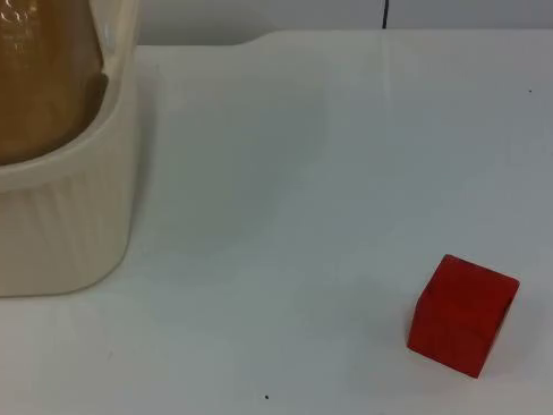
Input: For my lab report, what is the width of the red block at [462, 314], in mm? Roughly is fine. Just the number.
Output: 50
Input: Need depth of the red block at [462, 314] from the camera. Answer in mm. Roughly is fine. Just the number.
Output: 419
